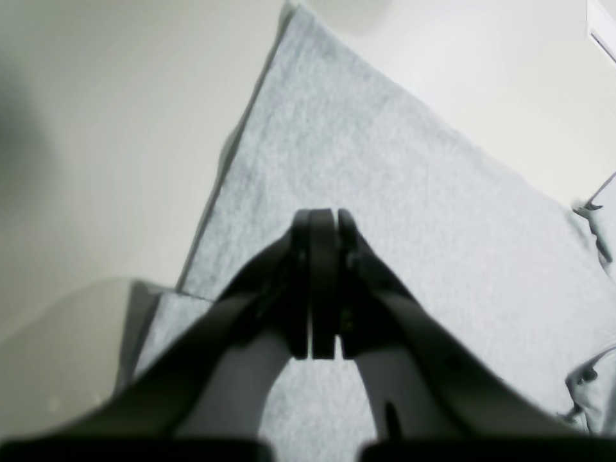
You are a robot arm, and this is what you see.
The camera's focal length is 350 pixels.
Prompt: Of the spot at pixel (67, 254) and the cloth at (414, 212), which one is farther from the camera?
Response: The more distant is the cloth at (414, 212).

